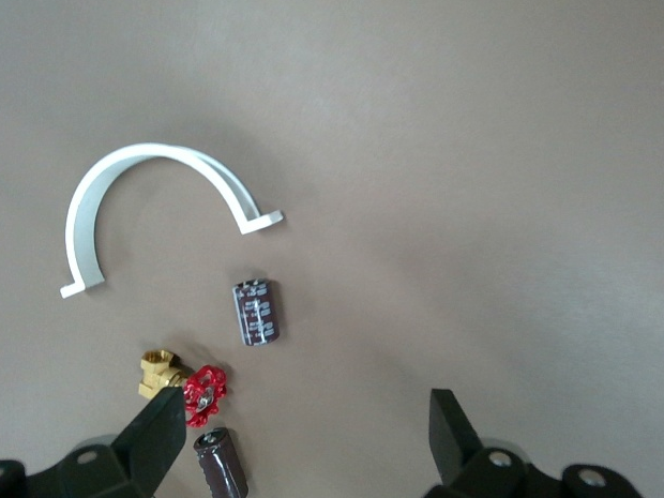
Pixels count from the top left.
The distance from the camera to the red-handled brass valve near x=199, y=387 is 32.2cm.
Seen from the camera, the white curved clamp near x=81, y=229 lies at a depth of 34.0cm.
The segment joining the red-handled brass valve near x=199, y=387 and the white curved clamp near x=81, y=229 has a length of 16.2cm.
